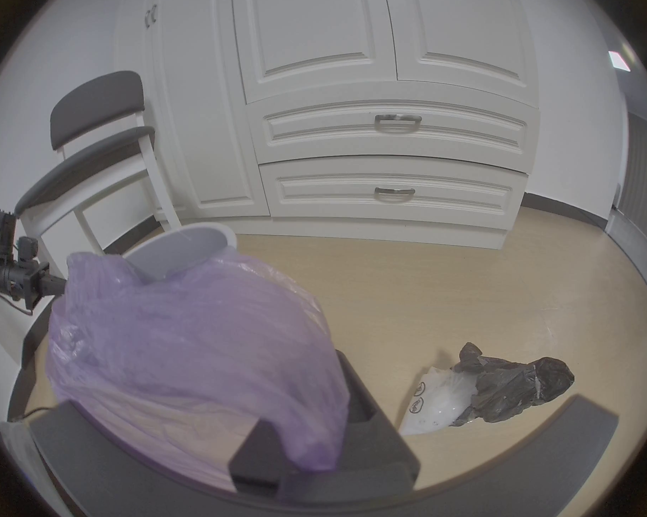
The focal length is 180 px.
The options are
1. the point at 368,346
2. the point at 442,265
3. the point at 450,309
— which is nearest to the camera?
the point at 368,346

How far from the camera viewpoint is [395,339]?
1.020ft

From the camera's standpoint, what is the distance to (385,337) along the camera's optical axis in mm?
318

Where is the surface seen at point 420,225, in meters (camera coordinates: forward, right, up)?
(0.510, 0.292, 0.098)

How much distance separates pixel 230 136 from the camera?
18.14 inches

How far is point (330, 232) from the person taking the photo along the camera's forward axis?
1.980 ft

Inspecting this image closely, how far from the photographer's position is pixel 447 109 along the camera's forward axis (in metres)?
0.299

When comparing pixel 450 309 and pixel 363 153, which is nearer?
pixel 450 309

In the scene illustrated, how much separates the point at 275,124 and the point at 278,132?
25 mm

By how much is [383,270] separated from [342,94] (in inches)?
17.67

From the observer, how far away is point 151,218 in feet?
3.015

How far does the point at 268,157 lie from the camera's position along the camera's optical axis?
48.2 centimetres

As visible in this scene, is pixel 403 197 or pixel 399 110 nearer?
pixel 399 110

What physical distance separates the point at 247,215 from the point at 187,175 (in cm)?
32.0

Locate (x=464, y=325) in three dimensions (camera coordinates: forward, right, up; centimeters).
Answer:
(30.6, 28.6, -13.6)

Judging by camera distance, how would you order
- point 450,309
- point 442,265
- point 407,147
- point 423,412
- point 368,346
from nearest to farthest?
point 423,412
point 368,346
point 450,309
point 407,147
point 442,265

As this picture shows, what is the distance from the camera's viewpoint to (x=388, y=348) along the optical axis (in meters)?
0.298

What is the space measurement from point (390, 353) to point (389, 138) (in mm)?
465

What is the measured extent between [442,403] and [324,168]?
54.4cm

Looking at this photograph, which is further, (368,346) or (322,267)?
(322,267)

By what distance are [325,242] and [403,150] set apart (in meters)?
0.353

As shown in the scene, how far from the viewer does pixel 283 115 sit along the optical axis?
400mm

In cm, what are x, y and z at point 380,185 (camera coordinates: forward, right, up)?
(46.4, 15.6, 19.8)
